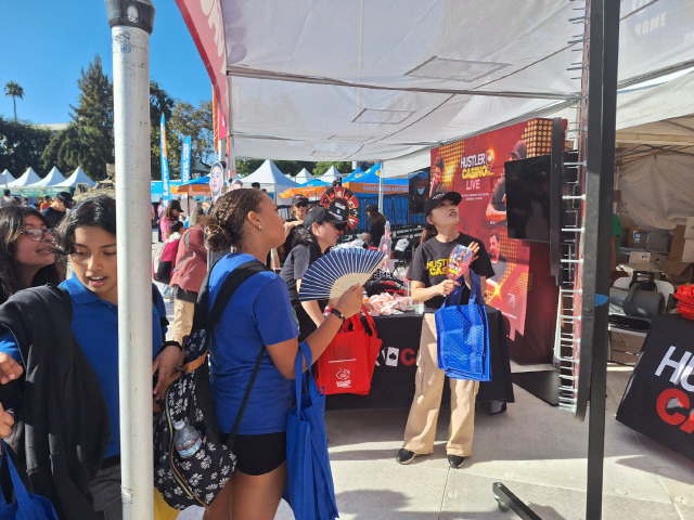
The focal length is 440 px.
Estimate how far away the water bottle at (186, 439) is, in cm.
141.6
